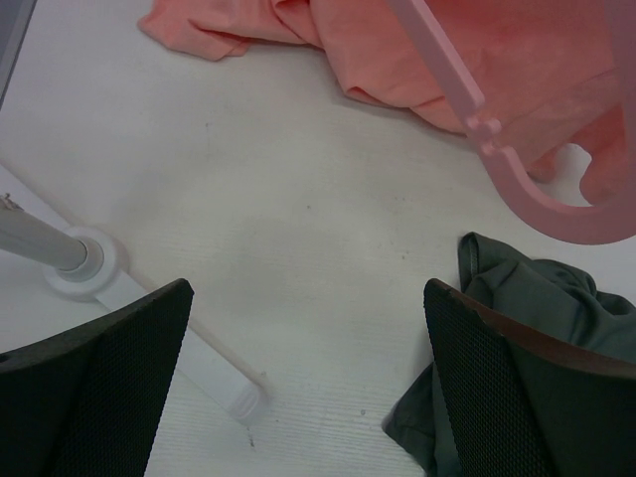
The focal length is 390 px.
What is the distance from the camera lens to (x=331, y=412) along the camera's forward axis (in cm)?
33.2

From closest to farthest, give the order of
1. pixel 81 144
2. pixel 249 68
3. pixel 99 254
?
pixel 99 254, pixel 81 144, pixel 249 68

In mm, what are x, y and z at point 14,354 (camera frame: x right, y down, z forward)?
(-65, 23, 80)

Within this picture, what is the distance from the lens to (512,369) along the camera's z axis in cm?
7.7

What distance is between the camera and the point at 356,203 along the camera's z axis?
37.4 cm

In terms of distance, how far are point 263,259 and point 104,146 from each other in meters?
0.177

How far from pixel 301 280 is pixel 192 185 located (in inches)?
5.21

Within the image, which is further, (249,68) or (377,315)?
(249,68)

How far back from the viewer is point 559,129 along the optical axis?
0.325 meters

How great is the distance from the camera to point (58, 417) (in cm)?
7.6

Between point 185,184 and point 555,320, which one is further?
point 185,184

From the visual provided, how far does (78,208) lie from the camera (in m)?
0.333

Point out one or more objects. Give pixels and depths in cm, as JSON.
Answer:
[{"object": "t-shirt", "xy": [556, 299], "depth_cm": 31.8}]

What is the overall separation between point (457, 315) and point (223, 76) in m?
0.352

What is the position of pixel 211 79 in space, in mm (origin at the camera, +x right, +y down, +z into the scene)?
(-110, -158, 375)

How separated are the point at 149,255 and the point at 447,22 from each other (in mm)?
372

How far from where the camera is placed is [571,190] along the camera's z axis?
0.414m

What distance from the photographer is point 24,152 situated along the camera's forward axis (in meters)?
0.336
